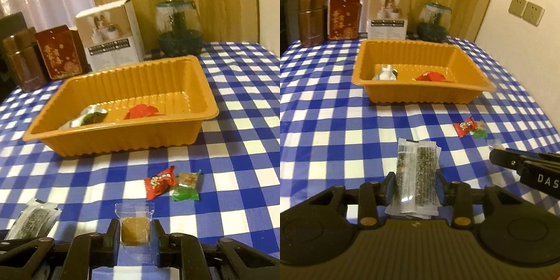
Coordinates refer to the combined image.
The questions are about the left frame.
To grasp the small red candy @ column 161, row 182, the gripper must open about 1 inch.
Comparing the green-wrapped sweet @ column 186, row 186 with the white box @ column 110, row 35, the nearer to the camera is the green-wrapped sweet.
The range from the camera to the small red candy @ column 161, row 182 is 10 inches.
